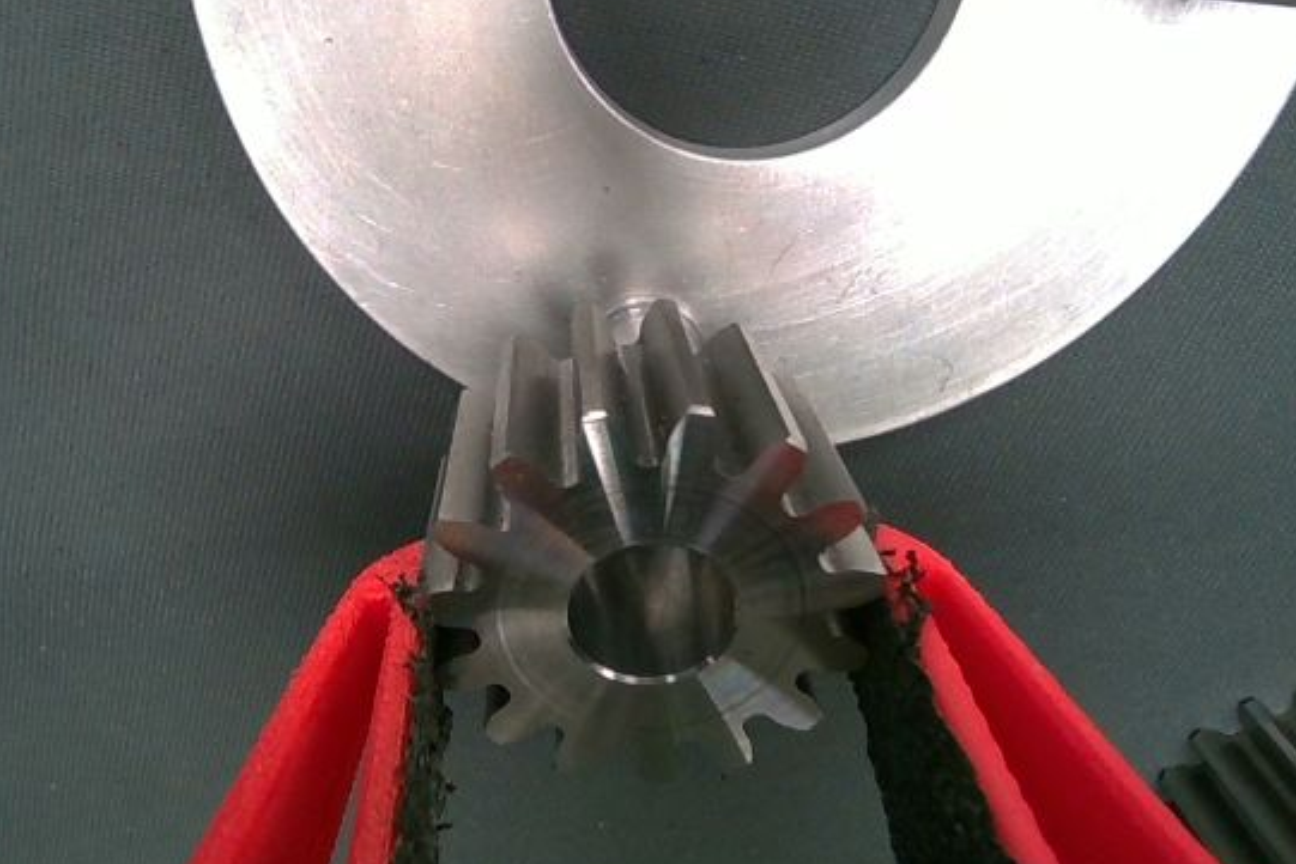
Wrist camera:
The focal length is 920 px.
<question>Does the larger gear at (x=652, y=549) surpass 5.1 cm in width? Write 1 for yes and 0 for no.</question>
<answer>0</answer>
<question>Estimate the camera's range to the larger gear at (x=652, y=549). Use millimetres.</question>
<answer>about 83 mm</answer>
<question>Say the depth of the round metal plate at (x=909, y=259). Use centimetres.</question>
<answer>about 12.1 cm</answer>
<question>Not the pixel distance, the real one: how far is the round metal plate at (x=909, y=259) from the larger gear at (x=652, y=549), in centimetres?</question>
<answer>about 6.0 cm</answer>
